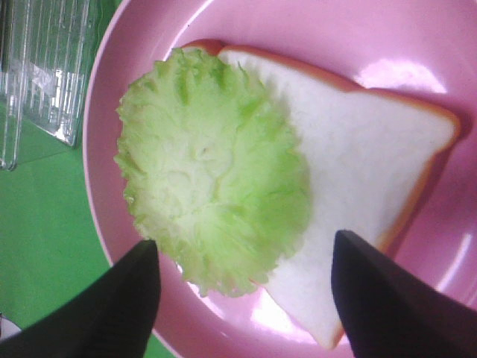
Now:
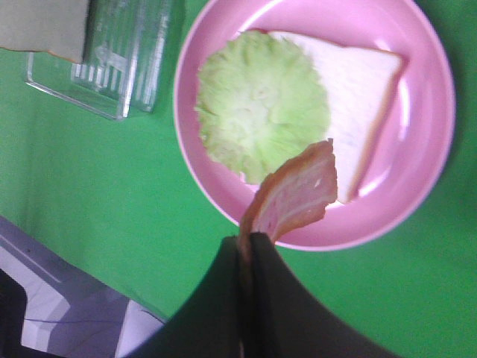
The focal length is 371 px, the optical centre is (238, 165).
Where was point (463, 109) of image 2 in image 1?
out of view
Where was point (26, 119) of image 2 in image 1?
out of view
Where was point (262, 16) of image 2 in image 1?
[217, 20]
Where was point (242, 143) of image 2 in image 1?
[178, 223]
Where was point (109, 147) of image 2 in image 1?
[29, 184]
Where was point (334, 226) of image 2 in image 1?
out of view
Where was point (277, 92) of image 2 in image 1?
[229, 155]
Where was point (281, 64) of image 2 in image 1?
[235, 109]
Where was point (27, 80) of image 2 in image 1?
out of view
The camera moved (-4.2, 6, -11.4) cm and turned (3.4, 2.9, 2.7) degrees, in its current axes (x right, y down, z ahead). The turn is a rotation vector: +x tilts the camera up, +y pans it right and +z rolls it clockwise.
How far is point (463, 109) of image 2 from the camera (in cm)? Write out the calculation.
Match in image 1: out of view, so can't triangulate
Estimated depth ≈ 25.6 cm
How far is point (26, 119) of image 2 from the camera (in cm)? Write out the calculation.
Match in image 1: out of view, so can't triangulate
Estimated depth ≈ 45.7 cm
